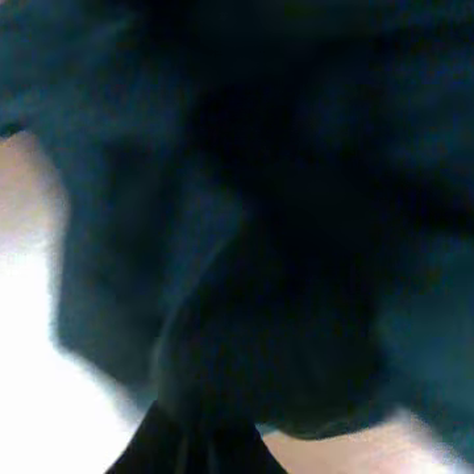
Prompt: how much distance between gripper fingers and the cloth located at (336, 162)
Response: Roughly 72 mm

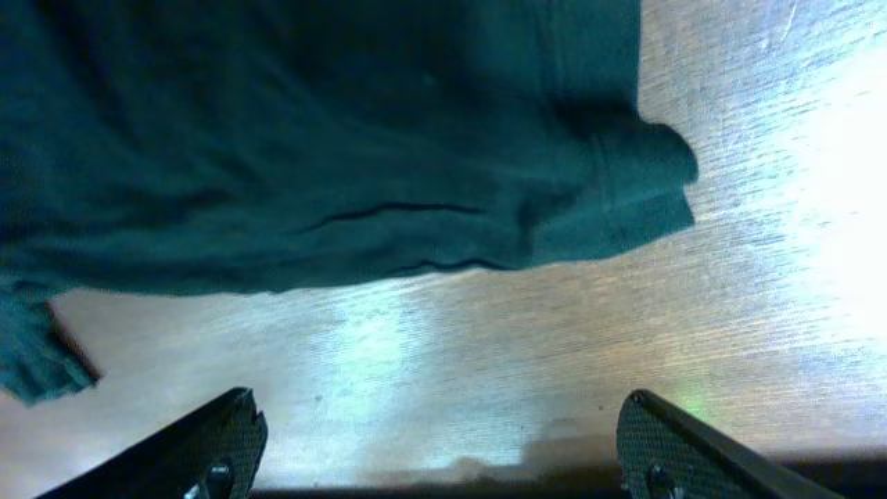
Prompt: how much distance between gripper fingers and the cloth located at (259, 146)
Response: Roughly 128 mm

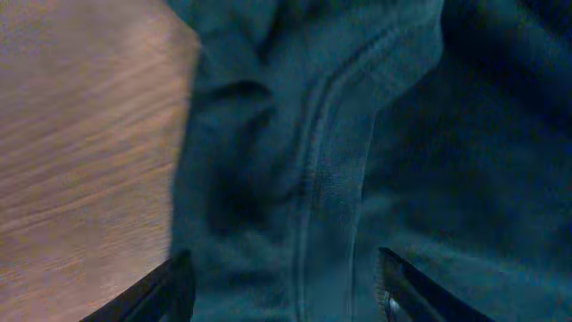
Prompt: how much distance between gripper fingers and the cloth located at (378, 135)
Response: Roughly 60 mm

